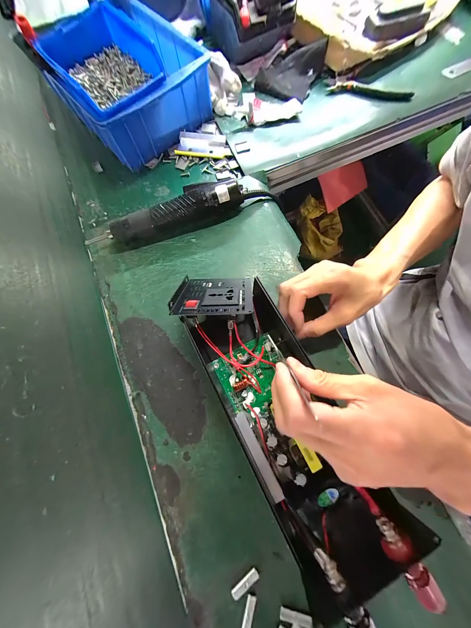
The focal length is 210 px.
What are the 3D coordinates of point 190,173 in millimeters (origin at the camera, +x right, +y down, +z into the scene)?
(-77, -242, 356)

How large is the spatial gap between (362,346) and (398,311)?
87mm

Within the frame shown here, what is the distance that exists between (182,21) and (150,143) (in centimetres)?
26.9

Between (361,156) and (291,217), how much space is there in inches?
25.34

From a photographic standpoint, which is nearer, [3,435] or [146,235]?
[146,235]

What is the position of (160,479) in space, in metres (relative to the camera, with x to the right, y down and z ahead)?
(-0.086, 0.188, 0.235)

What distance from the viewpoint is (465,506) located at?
0.14 meters

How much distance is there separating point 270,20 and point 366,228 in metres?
0.91

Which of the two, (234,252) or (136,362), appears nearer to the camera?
(136,362)

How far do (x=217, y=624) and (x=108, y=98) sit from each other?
63.0cm

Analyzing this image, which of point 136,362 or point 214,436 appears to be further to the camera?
point 136,362

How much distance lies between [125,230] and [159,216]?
2.05 inches

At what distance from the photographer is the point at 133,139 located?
1.020 ft

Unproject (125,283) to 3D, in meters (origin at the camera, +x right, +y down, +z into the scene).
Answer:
(-0.160, -0.045, 0.302)

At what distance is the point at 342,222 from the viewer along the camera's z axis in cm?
100.2

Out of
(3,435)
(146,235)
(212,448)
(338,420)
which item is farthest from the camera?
(3,435)

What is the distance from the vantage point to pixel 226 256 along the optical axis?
0.31 metres

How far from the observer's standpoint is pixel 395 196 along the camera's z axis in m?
0.90

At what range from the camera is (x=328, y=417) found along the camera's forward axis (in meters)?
0.13

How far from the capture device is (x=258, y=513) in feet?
0.74

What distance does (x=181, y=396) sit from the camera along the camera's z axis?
0.26 m

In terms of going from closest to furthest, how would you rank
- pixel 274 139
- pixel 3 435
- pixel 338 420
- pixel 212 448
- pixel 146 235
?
1. pixel 338 420
2. pixel 212 448
3. pixel 146 235
4. pixel 274 139
5. pixel 3 435

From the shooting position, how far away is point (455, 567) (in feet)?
0.79
